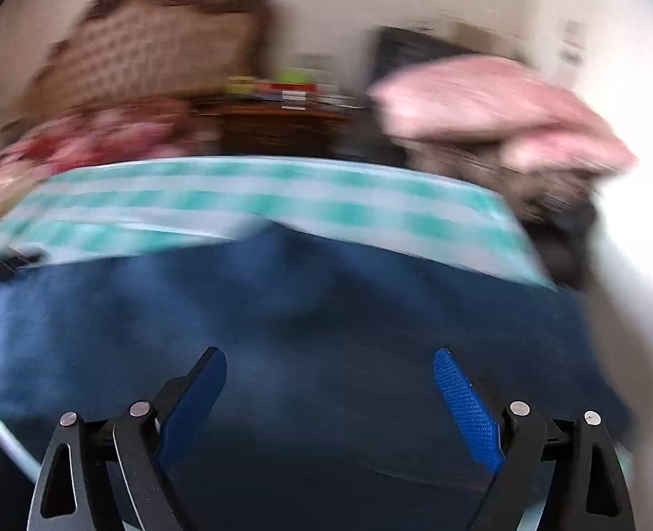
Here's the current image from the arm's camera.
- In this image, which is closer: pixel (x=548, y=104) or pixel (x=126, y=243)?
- pixel (x=126, y=243)
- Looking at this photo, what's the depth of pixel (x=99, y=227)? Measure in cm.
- roughly 33.1 cm
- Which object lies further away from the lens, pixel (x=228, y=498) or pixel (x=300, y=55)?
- pixel (x=300, y=55)
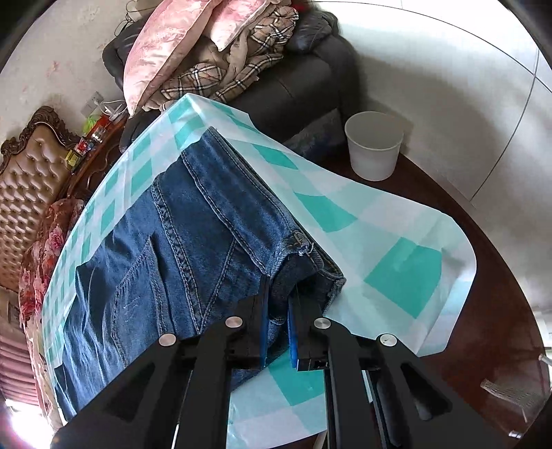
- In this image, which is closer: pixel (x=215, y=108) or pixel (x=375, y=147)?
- pixel (x=215, y=108)
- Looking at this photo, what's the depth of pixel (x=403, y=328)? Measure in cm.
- roughly 11.6 cm
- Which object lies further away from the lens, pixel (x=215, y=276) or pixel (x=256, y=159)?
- pixel (x=256, y=159)
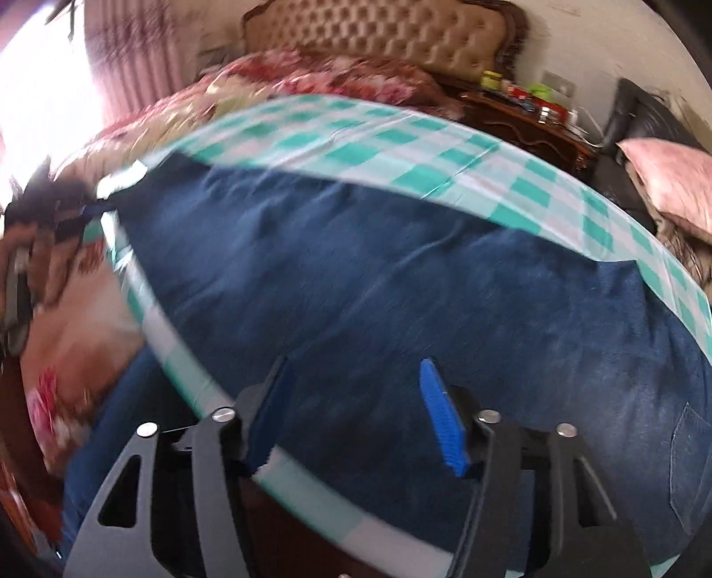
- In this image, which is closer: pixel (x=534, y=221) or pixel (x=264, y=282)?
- pixel (x=264, y=282)
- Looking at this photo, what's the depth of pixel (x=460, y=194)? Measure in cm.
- roughly 27.3 cm
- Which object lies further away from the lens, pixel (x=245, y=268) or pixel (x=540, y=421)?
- pixel (x=245, y=268)
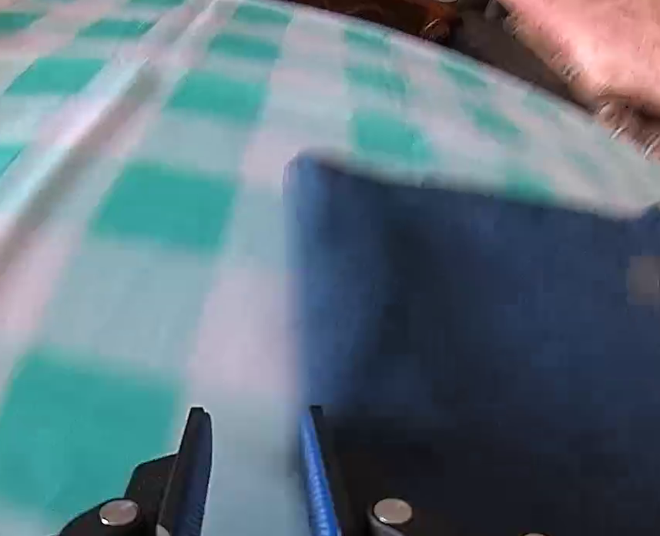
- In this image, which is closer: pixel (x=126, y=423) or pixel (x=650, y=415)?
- pixel (x=126, y=423)
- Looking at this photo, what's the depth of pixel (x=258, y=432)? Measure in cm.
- roughly 13.9 cm
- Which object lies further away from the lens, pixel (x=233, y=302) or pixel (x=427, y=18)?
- pixel (x=427, y=18)
